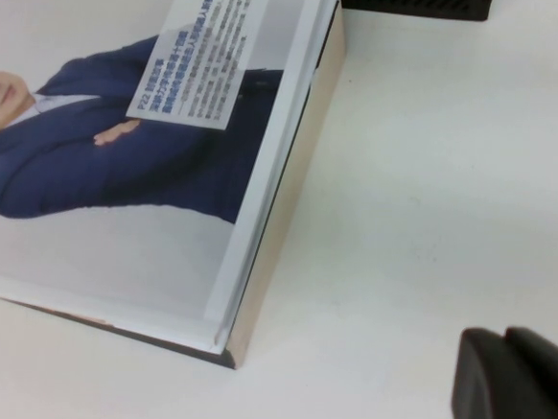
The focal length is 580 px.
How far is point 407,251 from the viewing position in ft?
0.911

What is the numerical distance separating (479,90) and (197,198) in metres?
0.165

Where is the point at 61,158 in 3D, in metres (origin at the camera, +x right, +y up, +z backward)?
(-0.099, 0.023, -0.266)

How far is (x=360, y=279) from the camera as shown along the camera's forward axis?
0.275 metres

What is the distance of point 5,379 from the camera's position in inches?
10.81

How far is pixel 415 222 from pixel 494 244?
3.6cm

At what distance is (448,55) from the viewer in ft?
1.065

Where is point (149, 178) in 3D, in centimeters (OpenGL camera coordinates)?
(-5.7, 1.4, -25.7)

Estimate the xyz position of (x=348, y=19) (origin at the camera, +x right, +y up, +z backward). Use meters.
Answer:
(0.041, 0.111, -0.345)

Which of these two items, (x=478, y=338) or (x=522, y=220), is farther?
(x=522, y=220)

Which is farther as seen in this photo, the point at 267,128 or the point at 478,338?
the point at 267,128

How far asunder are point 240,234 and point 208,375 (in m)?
0.071

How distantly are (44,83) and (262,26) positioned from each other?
0.365 ft

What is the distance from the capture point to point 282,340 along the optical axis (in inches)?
10.49

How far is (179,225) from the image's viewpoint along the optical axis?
0.801ft

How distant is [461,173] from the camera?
11.51 inches

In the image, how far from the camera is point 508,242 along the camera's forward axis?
274 mm

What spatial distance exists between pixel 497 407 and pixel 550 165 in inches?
9.07

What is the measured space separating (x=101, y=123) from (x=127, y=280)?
82mm

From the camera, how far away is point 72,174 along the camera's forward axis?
0.858 feet
